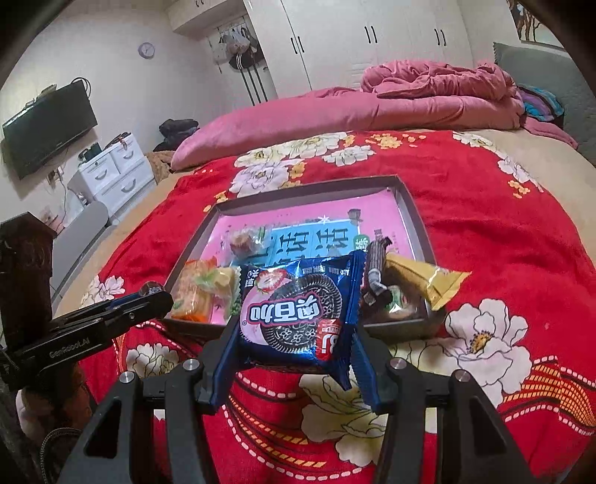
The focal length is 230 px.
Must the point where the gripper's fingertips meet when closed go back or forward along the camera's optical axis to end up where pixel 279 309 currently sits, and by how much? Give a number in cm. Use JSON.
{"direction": "back", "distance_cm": 2.5}

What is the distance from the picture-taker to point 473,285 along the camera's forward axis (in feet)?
0.56

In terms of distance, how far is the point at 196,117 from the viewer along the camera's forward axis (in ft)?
7.23

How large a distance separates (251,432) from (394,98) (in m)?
0.81

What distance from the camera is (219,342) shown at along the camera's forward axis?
0.302ft

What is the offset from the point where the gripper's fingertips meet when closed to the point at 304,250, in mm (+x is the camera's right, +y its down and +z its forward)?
(9, -49, 146)

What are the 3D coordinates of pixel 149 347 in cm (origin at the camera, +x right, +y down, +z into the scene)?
(-17.8, 10.6, 22.4)

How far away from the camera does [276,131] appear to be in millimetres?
598

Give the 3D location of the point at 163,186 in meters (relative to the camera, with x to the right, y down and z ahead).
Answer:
(-0.508, -0.287, 0.746)

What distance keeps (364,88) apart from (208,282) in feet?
3.29

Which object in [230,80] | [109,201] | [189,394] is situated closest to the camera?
[189,394]

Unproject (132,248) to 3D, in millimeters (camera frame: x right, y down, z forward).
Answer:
(-364, -27, 418)

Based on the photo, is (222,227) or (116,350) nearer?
(116,350)

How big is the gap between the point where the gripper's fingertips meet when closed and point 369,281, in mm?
67

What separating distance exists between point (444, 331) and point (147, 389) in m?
0.21

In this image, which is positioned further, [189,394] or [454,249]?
[454,249]

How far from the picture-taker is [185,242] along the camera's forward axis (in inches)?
14.25

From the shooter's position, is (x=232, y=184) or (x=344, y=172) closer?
(x=344, y=172)

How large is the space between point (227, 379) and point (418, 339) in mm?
154

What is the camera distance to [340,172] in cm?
37.3

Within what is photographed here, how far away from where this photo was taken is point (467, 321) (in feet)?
0.49

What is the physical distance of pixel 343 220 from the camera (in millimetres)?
296

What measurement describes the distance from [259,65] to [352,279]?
3.46 m

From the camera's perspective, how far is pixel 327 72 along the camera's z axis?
1822 mm

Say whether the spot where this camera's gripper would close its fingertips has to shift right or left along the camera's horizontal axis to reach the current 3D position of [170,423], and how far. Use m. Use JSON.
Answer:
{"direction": "left", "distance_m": 0.037}

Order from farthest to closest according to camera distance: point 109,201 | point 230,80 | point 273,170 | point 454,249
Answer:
point 230,80 > point 109,201 > point 273,170 > point 454,249

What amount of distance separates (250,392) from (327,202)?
27.1 centimetres
